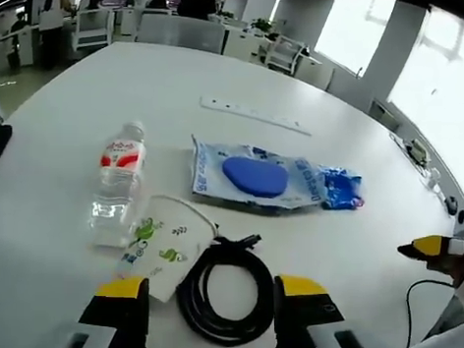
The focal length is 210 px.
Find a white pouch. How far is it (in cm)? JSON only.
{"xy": [164, 241], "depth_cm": 15.8}
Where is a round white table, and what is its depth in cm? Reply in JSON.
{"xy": [38, 239], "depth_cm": 17.2}
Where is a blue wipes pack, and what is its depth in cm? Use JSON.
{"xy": [257, 178], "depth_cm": 30.6}
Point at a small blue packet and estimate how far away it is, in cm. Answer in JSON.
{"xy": [341, 188], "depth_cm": 35.5}
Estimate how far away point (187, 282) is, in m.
0.185
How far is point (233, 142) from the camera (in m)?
0.376
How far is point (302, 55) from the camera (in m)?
2.566
